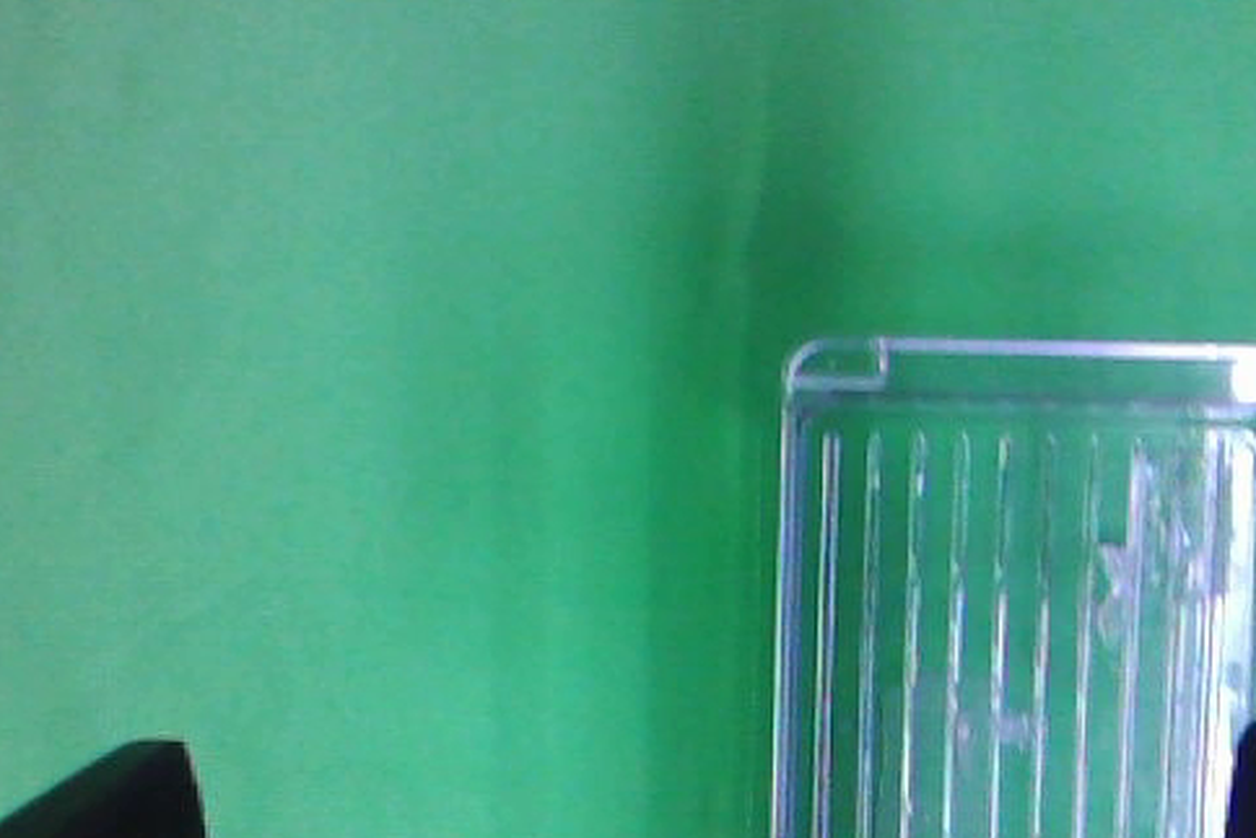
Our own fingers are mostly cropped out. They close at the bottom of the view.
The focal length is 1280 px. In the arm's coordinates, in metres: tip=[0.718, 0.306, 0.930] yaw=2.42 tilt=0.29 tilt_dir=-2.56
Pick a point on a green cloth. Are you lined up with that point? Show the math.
Green cloth: pixel (359, 276)
Spot straight below the gripper: (635, 545)
Offset right in the image ≈ -0.066 m
Offset up in the image ≈ 0.063 m
Image right, in the arm's axes = (cos(yaw), sin(yaw)) = (cos(2.42), sin(2.42)) = (-0.751, 0.661)
Image up, in the arm's axes = (-sin(yaw), cos(yaw)) = (-0.661, -0.751)
Move = offset right × image right + offset up × image up = -0.066 × (-0.751, 0.661) + 0.063 × (-0.661, -0.751) = (0.008, -0.091) m
Target = tip + move = (0.718, 0.306) + (0.008, -0.091) = (0.726, 0.215) m
Length of the move = √(0.008² + (-0.091)²) = 0.091 m
Lined up (within 0.02 m)? 0.091 ≥ 0.02, so no
